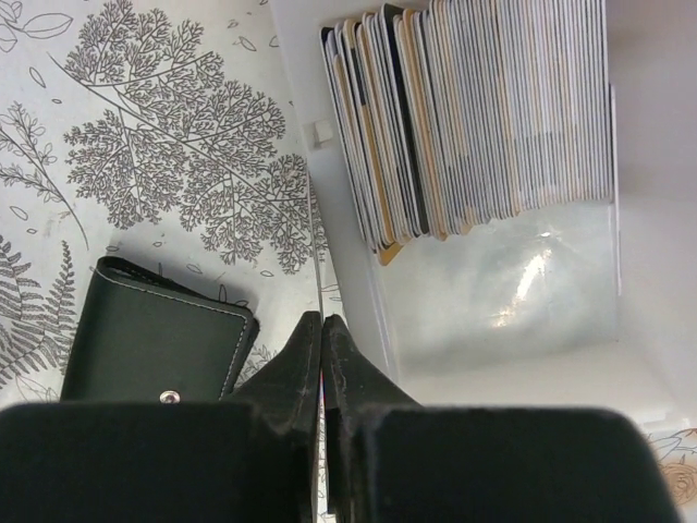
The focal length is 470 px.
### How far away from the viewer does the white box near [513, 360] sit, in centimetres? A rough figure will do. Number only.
22

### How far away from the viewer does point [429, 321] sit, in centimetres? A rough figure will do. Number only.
22

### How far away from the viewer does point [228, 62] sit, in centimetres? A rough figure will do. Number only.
18

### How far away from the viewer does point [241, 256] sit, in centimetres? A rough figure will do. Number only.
21

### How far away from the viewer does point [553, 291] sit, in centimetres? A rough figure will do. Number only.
21

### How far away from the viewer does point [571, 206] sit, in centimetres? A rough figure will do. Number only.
20

